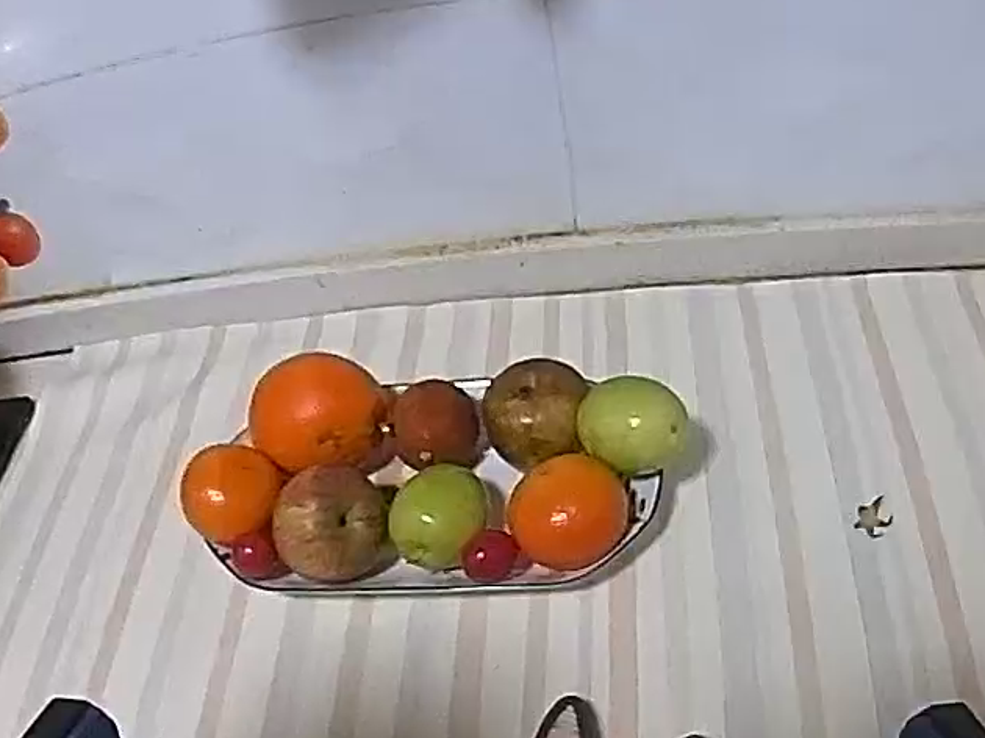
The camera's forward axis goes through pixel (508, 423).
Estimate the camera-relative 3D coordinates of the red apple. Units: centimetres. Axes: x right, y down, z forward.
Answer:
(-8.8, 4.6, 51.1)
